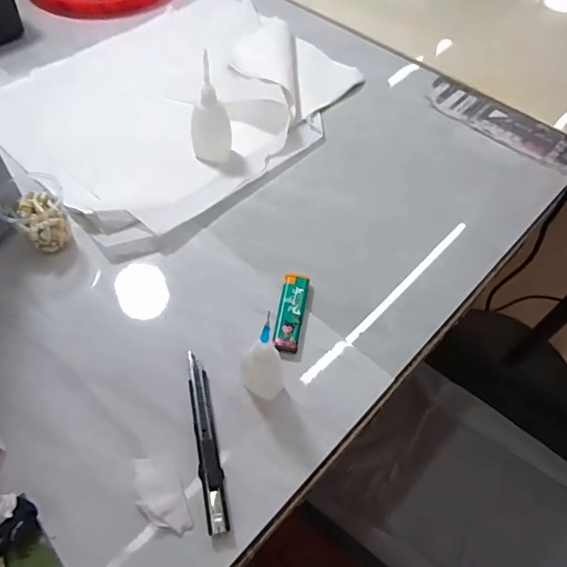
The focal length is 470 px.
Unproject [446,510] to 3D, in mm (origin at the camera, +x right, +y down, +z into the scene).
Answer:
(202, 283, 569)

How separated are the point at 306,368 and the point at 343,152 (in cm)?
27.1

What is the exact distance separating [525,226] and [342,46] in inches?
13.90

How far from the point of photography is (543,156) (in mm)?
553

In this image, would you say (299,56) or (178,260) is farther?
(299,56)

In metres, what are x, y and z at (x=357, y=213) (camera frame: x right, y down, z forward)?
(0.077, -0.072, 0.502)

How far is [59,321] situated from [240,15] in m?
0.521

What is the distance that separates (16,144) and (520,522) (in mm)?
717

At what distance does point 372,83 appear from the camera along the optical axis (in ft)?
2.027

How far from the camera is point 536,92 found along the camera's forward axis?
704 millimetres

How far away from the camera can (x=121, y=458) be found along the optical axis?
33.1 centimetres

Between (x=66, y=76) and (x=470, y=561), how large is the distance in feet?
2.475

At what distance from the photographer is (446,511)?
0.568 meters

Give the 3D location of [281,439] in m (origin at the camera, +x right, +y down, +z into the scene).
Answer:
(-0.002, 0.120, 0.350)

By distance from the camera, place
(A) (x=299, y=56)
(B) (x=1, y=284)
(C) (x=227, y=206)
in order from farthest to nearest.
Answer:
(A) (x=299, y=56)
(C) (x=227, y=206)
(B) (x=1, y=284)

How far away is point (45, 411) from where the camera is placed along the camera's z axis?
0.352 m

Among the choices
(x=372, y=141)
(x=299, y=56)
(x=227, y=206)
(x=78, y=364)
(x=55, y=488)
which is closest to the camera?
(x=55, y=488)

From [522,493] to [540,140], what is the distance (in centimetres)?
43.3

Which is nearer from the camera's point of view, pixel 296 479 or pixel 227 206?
pixel 296 479

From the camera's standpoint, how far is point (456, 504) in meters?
0.573

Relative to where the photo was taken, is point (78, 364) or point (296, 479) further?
point (78, 364)

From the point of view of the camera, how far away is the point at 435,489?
0.585m

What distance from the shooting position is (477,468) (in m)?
0.600
